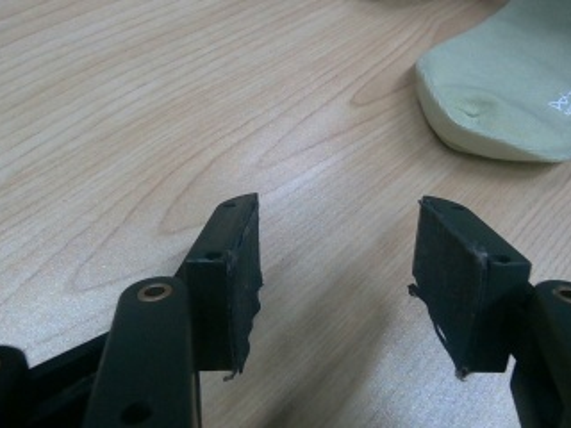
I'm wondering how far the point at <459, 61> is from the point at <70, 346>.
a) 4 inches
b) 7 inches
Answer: b
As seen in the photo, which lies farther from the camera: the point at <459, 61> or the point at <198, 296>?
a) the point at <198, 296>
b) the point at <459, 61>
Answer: b
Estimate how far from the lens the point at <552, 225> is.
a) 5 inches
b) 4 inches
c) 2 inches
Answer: a
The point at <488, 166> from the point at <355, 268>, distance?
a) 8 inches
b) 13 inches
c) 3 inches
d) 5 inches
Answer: c
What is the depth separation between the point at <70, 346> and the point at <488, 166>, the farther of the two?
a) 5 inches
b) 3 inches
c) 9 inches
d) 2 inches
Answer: d
